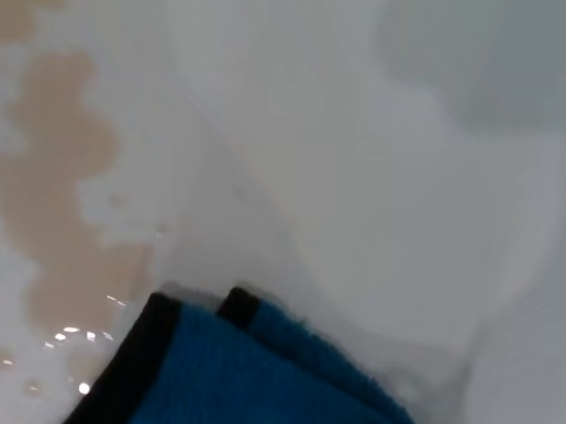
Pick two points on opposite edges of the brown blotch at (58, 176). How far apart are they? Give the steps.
Real size ~ 8.5 cm
Edges: (29, 67), (100, 332)
Apparent size = sqrt((100 - 29)**2 + (332 - 67)**2) = 274 px
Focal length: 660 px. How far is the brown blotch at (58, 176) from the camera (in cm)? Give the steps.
Depth = focal length * real size / apparent size = 660 * 8.5 / 274 = 20.5 cm
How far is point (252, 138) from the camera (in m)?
0.211
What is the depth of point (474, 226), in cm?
21.6
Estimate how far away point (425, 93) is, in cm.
21.5
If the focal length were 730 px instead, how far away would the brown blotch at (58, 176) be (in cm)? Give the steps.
Depth = focal length * real size / apparent size = 730 * 8.5 / 274 = 22.6 cm
